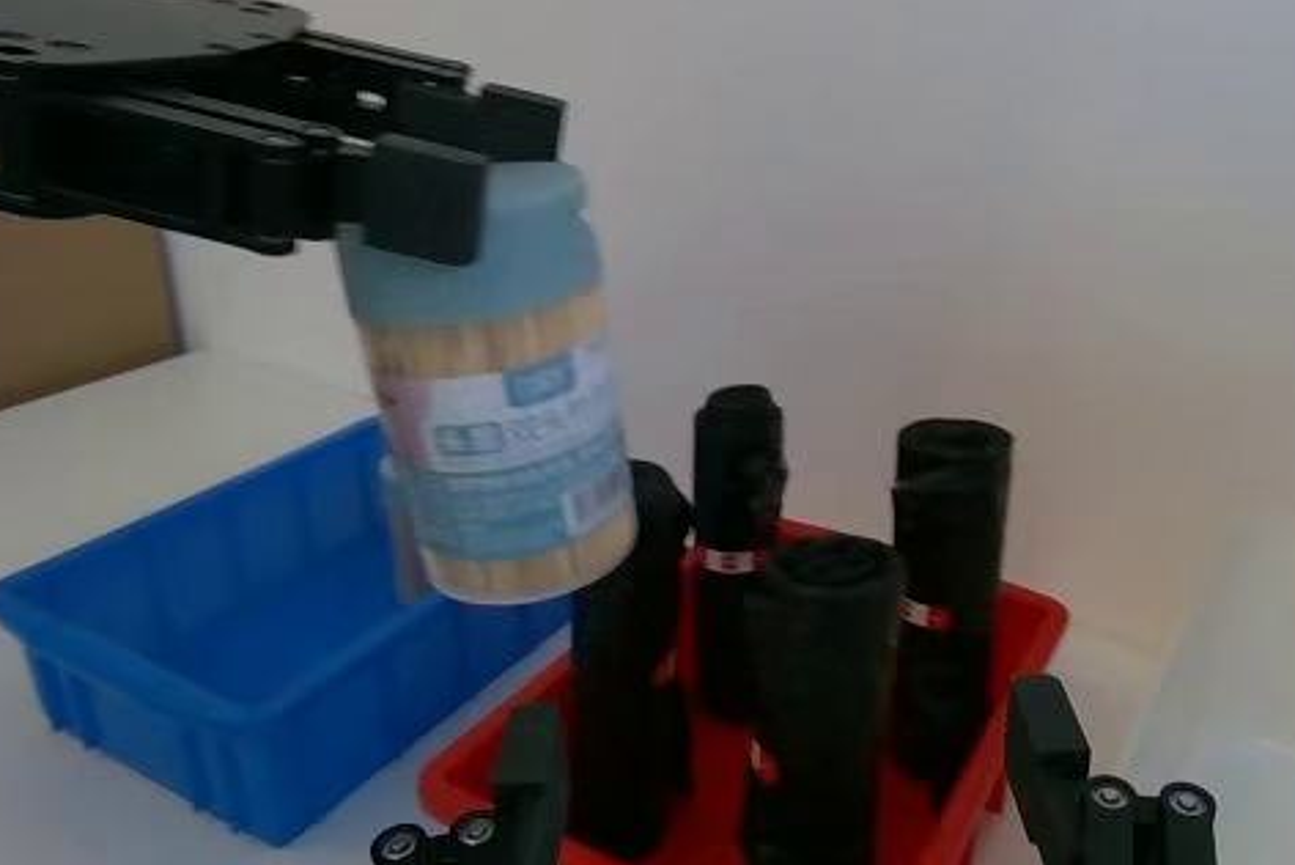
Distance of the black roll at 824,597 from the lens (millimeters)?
325
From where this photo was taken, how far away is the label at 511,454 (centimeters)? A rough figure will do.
20
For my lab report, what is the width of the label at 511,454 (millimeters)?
43
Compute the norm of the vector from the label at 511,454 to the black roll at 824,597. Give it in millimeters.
147
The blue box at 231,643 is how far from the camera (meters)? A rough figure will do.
0.55
